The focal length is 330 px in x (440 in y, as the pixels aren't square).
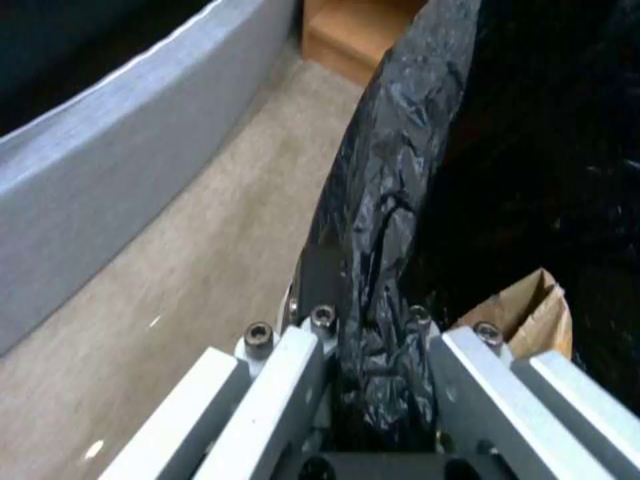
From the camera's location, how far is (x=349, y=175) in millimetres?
120

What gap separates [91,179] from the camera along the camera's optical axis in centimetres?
39.4

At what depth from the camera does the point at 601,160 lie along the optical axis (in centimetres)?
19.2

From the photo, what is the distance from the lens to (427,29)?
129 millimetres

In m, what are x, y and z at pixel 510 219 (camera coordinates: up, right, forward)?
(0.011, 0.136, 0.233)

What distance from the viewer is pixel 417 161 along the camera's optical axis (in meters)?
0.110

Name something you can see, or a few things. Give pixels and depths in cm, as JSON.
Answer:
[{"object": "tan paper bag", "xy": [533, 313], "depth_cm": 20.9}]

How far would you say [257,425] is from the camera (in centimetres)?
6.5

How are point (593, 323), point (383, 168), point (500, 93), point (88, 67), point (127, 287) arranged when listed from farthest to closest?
point (127, 287) > point (88, 67) > point (593, 323) > point (500, 93) > point (383, 168)

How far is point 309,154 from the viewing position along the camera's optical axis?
2.079ft

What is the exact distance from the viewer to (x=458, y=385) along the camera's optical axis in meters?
0.080

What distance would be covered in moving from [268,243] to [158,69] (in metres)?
0.241

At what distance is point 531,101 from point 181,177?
494 millimetres

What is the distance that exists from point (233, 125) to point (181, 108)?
152 mm

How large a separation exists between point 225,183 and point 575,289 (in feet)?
1.656

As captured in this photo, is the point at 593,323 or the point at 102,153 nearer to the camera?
the point at 593,323

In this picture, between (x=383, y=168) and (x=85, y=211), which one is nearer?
(x=383, y=168)

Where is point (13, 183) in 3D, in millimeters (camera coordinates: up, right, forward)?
(42, -314, 328)
